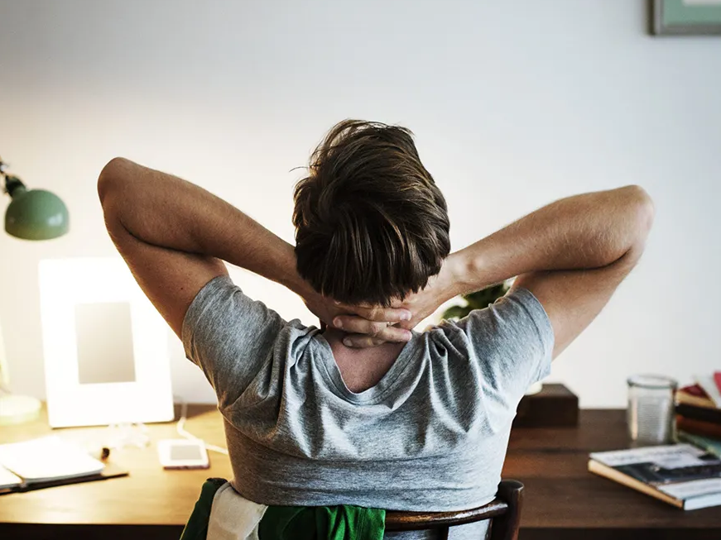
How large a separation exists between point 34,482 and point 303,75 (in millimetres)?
1231

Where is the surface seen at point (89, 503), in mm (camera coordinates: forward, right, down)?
(1602, -482, 416)

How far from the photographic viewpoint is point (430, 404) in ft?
3.65

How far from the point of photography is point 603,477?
1.74 metres

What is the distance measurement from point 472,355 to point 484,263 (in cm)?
22

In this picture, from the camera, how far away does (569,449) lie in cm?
190

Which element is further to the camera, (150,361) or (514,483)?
(150,361)

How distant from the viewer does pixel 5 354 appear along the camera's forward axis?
246 cm

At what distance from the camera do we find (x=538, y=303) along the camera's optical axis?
1.24m

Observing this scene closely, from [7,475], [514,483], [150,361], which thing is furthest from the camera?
[150,361]

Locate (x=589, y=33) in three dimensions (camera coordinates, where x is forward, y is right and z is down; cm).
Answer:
(236, 60, -62)

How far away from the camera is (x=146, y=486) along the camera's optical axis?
1689 millimetres

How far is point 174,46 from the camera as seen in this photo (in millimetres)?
2363

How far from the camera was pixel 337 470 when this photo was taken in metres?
1.12

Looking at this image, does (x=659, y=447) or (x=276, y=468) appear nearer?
(x=276, y=468)

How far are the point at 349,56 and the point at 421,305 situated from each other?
1.24 metres

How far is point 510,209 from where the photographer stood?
243cm

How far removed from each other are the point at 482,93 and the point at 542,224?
1.13m

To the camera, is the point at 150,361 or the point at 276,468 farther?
the point at 150,361

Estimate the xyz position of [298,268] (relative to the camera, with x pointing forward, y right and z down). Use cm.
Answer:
(114, -8, 0)

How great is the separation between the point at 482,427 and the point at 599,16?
5.13 feet

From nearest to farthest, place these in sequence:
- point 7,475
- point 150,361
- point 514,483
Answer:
point 514,483 < point 7,475 < point 150,361

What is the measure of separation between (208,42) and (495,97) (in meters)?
0.76
